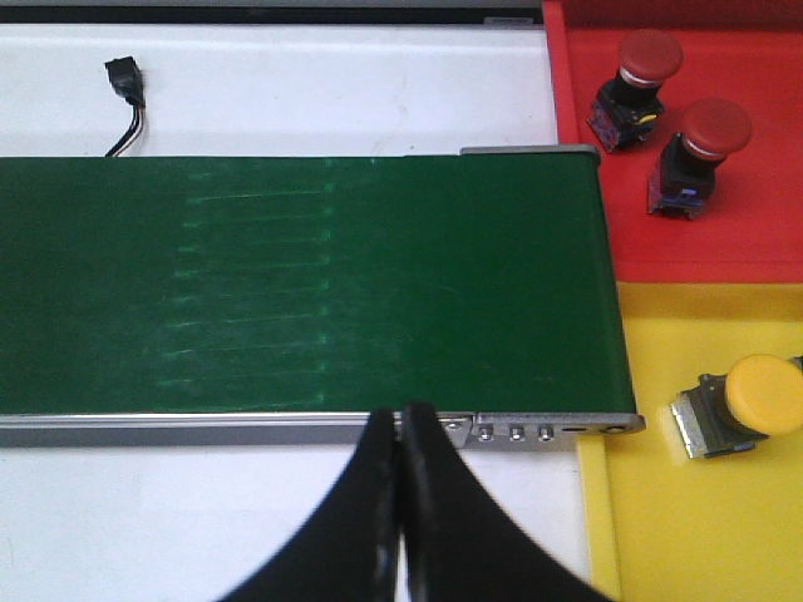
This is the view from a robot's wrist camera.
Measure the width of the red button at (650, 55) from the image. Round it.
4 cm

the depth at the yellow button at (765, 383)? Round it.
29 cm

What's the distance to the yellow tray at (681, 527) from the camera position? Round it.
33 cm

